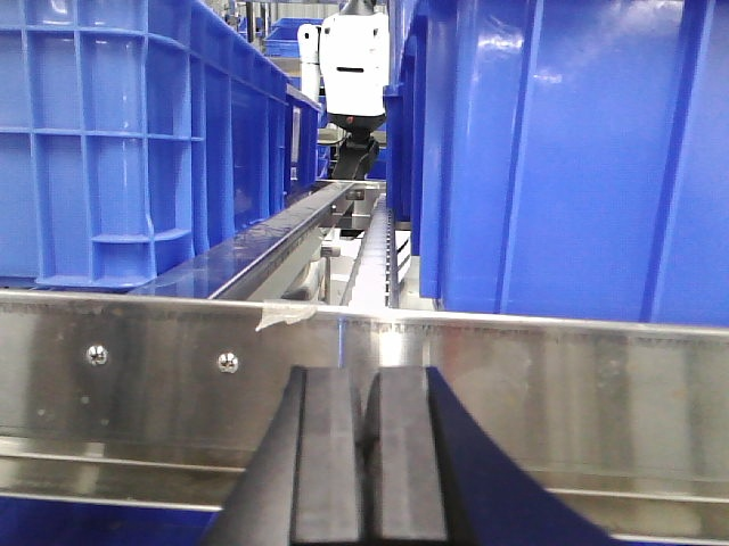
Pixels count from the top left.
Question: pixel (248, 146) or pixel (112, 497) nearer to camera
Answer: Pixel (112, 497).

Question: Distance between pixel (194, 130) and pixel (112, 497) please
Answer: 0.213 m.

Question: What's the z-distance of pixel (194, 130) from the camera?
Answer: 0.353 m.

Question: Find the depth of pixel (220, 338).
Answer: 0.246 m.

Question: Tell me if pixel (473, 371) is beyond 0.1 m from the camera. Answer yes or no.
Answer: Yes.

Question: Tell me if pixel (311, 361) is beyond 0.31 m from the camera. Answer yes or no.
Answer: No.

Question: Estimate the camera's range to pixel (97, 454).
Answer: 0.249 m.

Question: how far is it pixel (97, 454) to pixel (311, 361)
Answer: 0.104 m.

